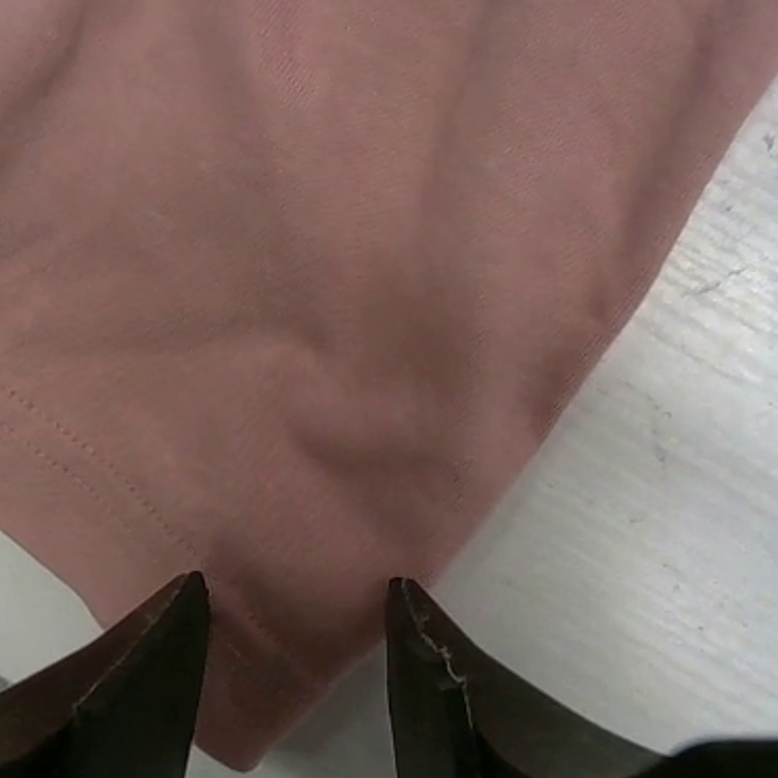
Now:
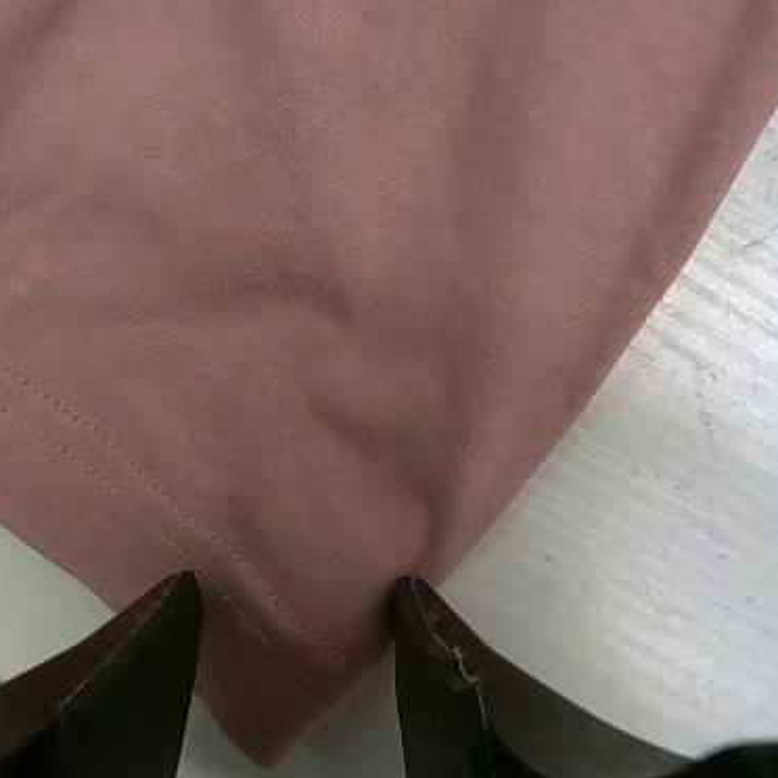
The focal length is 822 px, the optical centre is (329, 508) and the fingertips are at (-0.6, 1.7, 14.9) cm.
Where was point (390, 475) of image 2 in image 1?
[364, 496]
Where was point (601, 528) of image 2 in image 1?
[560, 556]
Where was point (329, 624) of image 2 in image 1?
[302, 636]
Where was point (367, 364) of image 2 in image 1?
[341, 393]
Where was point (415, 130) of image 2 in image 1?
[385, 177]
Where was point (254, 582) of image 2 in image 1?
[232, 596]
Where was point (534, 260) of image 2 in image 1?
[496, 298]
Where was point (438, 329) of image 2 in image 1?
[407, 361]
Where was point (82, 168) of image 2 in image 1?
[80, 213]
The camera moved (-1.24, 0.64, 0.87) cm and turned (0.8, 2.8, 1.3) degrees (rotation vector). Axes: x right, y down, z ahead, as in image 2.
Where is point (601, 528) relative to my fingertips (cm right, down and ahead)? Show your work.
Match in image 1: (560, 556)
Lens distortion: small
With the camera's turn undone = (560, 556) rotated by (-0.8, -2.8, -1.3) degrees = (519, 562)
Disparity in x = 519 − 601 = -82 px
Pixels from centre = 519 − 329 = 190 px
Depth = (focal length × move right − pixels from centre × move ahead) / disparity = (822 × (-1.24) − 190 × 0.87) / (-82) = (-1019.28 − 165.3) / (-82) = -1184.58 / (-82) = 14.4 cm
Right of the camera = (x − centre x) × depth / focal length = (601 − 329) × 14.4 / 822 = 4.8 cm
Down from the camera = (y − centre y) × depth / focal length = (528 − 508) × 14.4 / 822 = 0.4 cm
Offset = (right, down, depth) − fingertips = (4.8, 0.4, 14.4) − (-0.6, 1.7, 14.9) = (5.4, -1.3, -0.5) cm
Between the fingers? no
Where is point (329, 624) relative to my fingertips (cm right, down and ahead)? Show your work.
Match in image 1: (302, 636)
Lens distortion: small
With the camera's turn undone = (302, 636) rotated by (-0.8, -2.8, -1.3) degrees = (265, 649)
Disparity in x = 265 − 329 = -64 px
Pixels from centre = 265 − 329 = -64 px
Depth = (focal length × move right − pixels from centre × move ahead) / disparity = (822 × (-1.24) − (-64) × 0.87) / (-64) = (-1019.28 − (-55.68)) / (-64) = -963.6 / (-64) = 15.1 cm
Right of the camera = (x − centre x) × depth / focal length = (329 − 329) × 15.1 / 822 = 0.0 cm
Down from the camera = (y − centre y) × depth / focal length = (624 − 508) × 15.1 / 822 = 2.1 cm
Offset = (right, down, depth) − fingertips = (0.0, 2.1, 15.1) − (-0.6, 1.7, 14.9) = (0.6, 0.4, 0.2) cm
Between the fingers? yes
